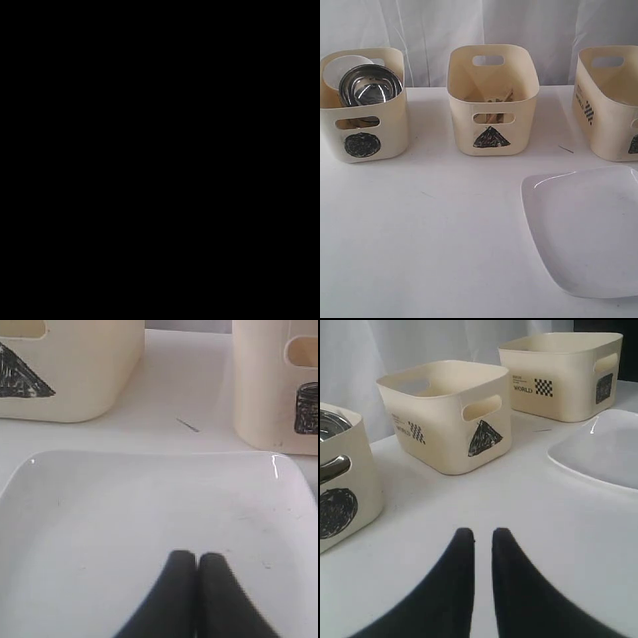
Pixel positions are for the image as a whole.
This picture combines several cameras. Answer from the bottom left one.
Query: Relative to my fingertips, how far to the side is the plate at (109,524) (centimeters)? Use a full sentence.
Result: The left-right offset of the plate at (109,524) with respect to the end effector is 6.7cm to the left.
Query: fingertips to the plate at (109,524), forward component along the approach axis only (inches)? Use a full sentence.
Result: Depth-wise, along the approach, the plate at (109,524) lies in front of the fingers by 9.8in.
